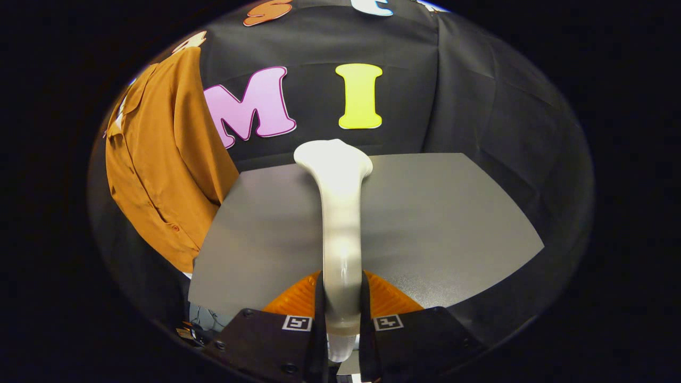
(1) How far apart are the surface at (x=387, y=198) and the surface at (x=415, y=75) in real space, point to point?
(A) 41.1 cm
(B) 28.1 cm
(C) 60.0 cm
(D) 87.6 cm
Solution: C
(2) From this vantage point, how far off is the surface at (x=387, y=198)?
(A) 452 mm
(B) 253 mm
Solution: B
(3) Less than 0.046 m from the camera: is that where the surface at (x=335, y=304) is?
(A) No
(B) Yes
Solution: A
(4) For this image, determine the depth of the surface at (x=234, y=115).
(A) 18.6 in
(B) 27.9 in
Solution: A
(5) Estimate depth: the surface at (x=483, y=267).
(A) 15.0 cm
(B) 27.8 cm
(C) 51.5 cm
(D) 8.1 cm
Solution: A
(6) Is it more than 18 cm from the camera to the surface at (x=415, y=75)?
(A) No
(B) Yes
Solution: B
